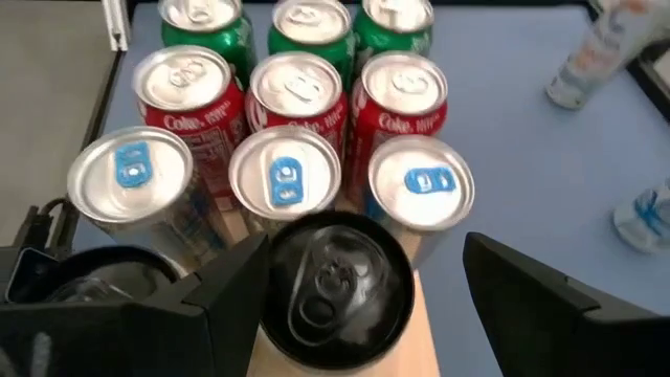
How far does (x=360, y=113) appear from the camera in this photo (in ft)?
0.708

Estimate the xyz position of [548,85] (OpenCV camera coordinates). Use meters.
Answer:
(0.298, -0.149, 0.481)

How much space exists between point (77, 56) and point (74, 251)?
0.288m

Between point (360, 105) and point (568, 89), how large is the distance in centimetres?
37.5

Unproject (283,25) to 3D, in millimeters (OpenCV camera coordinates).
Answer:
(-39, -115, 237)

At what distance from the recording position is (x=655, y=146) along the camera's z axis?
0.441 metres

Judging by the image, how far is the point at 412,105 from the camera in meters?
0.208

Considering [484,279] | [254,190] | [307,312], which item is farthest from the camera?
[254,190]

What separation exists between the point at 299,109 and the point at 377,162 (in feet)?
0.198

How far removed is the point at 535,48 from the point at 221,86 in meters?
0.521

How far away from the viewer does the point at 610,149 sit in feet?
1.421

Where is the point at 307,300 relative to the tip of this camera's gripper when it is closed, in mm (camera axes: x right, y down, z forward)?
(-22, 20, 8)

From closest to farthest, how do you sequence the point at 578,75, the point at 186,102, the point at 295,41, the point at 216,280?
the point at 216,280, the point at 186,102, the point at 295,41, the point at 578,75

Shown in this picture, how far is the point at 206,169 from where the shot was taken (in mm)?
226

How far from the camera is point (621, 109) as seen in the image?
18.59 inches

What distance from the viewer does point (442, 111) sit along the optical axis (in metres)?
0.217

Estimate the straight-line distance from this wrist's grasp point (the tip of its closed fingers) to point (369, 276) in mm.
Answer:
19

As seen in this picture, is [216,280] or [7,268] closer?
[216,280]

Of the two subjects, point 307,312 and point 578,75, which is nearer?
point 307,312

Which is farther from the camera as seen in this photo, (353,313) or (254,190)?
(254,190)

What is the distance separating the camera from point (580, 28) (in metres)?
0.560

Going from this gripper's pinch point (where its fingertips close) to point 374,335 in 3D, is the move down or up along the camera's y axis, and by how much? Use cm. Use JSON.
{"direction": "down", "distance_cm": 3.1}

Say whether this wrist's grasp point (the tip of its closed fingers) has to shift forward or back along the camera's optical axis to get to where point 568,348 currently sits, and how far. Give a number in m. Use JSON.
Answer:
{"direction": "back", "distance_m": 0.046}

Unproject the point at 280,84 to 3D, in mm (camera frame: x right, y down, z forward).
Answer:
(-36, -64, 206)

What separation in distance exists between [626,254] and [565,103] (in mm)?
210

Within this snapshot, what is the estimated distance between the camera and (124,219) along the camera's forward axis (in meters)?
0.142
